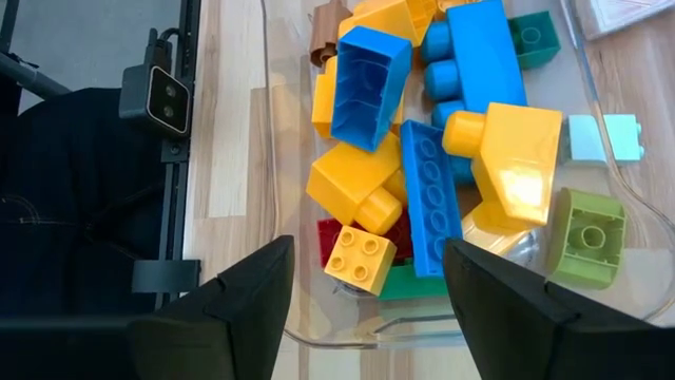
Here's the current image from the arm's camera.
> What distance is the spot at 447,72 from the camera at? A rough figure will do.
228 mm
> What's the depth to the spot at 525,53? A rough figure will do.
243 mm
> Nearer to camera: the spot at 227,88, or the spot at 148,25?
the spot at 227,88
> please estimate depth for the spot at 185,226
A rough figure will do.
284 mm
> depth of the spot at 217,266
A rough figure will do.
271 mm
